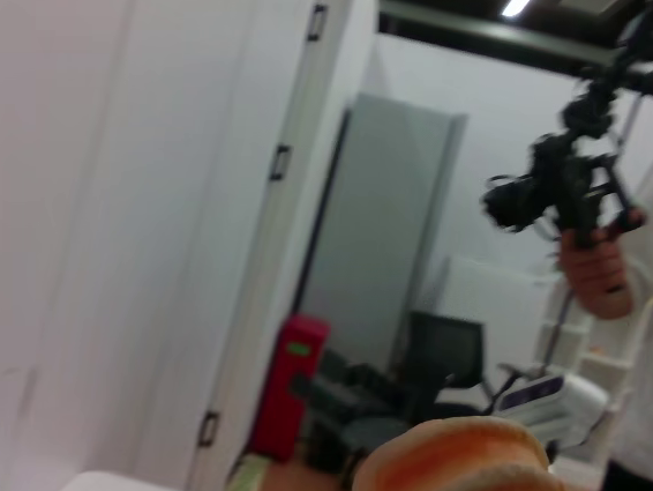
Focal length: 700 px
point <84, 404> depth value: 731mm
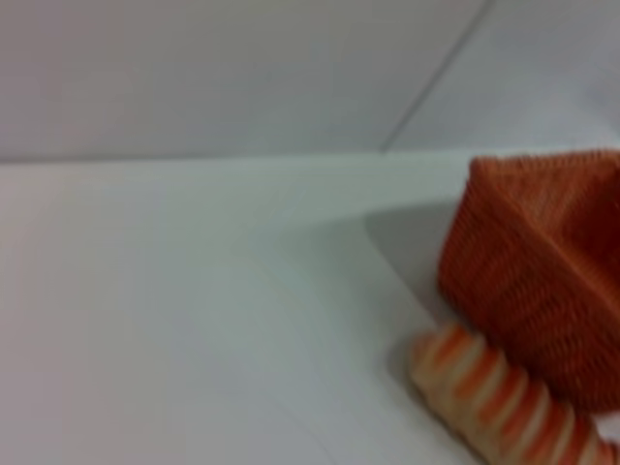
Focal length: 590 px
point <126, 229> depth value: 369mm
